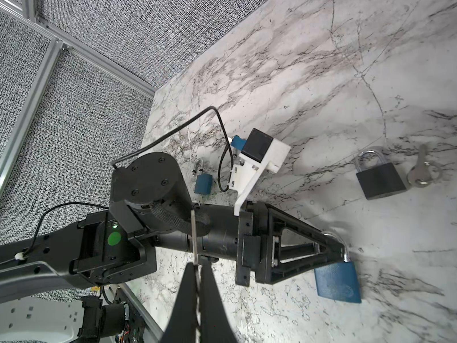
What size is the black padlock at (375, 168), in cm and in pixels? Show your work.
True size ≈ 5.0 cm
Opposite edges: (367, 149), (387, 196)
Apparent size = √((387 - 367)² + (196 - 149)²) = 51 px
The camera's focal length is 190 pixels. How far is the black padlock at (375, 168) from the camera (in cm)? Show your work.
Depth = focal length · true size / apparent size = 190 · 5.0 / 51 = 18.6 cm
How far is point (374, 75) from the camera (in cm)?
23.6
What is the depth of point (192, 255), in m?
0.39
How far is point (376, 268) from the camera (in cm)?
18.8
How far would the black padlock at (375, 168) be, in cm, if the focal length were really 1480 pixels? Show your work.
Depth = focal length · true size / apparent size = 1480 · 5.0 / 51 = 145.1 cm
